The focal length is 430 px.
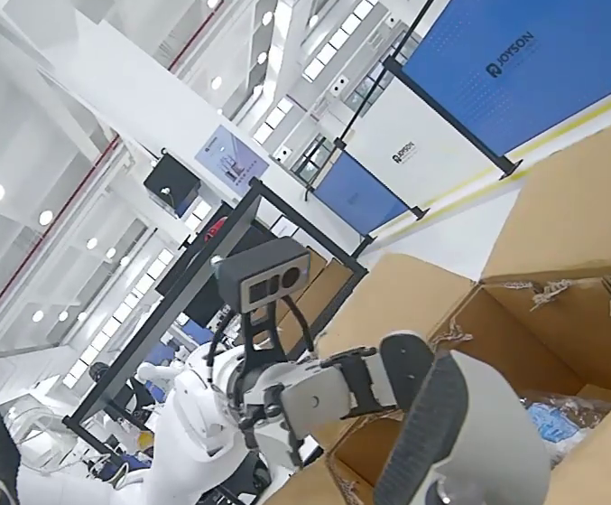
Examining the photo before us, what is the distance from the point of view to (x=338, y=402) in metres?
0.309

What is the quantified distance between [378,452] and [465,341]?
14.2 centimetres

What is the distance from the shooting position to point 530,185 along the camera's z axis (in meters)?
0.473

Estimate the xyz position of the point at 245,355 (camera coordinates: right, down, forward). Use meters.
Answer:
(-0.046, 0.087, 0.343)

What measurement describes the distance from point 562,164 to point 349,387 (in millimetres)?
287

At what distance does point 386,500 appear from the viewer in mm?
90

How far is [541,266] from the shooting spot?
14.98 inches

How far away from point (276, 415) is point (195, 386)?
141 millimetres

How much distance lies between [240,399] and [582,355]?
1.121ft

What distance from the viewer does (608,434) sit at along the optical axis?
0.216 meters

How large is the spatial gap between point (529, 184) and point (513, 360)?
0.174 meters

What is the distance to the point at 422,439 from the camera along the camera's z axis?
8.7cm

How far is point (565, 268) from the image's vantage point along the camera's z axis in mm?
356

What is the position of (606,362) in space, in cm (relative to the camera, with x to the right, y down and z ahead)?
(28.0, 10.5, 43.1)

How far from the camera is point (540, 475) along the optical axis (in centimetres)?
7.4

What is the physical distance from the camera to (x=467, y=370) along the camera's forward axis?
8.7 centimetres

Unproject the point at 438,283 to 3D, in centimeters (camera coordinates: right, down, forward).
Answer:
(14.4, 4.0, 50.2)
